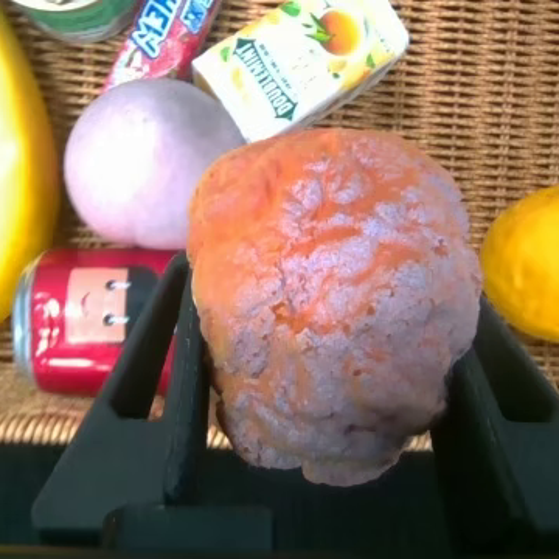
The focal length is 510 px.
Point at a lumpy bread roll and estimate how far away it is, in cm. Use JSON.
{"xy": [326, 295], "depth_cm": 8.4}
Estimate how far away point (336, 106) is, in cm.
22.6
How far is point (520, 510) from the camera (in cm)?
7.3
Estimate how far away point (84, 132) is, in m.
0.178
